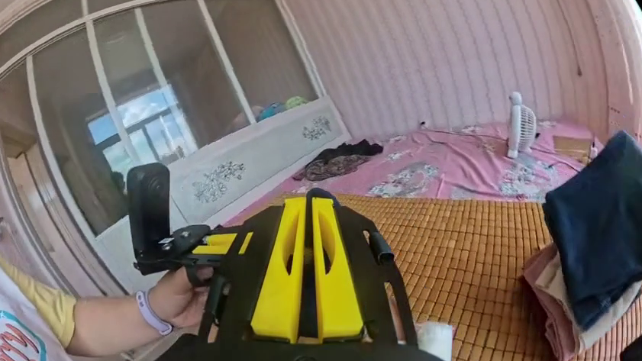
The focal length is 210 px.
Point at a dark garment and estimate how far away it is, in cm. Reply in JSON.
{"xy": [344, 159], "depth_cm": 140.9}
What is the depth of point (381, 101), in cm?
171.2
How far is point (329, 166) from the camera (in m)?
1.442
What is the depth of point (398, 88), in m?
1.548
